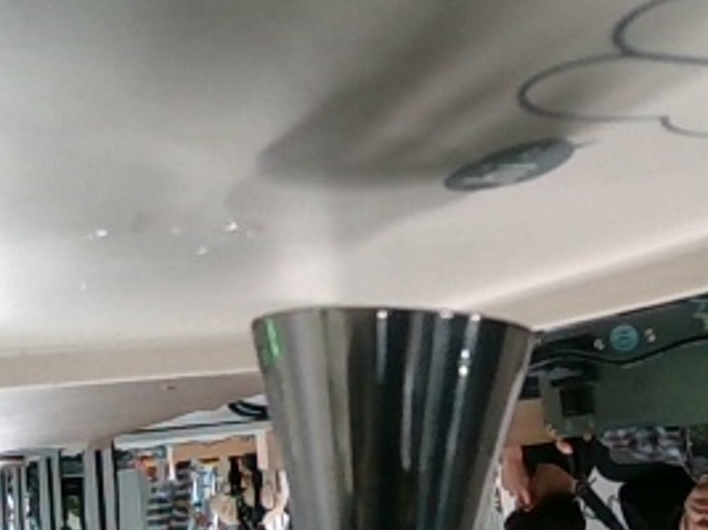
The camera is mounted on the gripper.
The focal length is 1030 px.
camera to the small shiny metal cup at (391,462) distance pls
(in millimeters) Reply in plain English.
The small shiny metal cup at (391,462) appears at a camera distance of 127 mm.

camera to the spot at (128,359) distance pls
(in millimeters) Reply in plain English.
The spot at (128,359) appears at a camera distance of 330 mm.

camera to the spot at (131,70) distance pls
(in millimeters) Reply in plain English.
The spot at (131,70) appears at a camera distance of 102 mm.

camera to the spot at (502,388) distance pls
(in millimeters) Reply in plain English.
The spot at (502,388) appears at a camera distance of 133 mm.

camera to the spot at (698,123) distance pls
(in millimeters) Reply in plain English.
The spot at (698,123) appears at a camera distance of 140 mm.

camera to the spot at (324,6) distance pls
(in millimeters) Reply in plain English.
The spot at (324,6) appears at a camera distance of 91 mm.

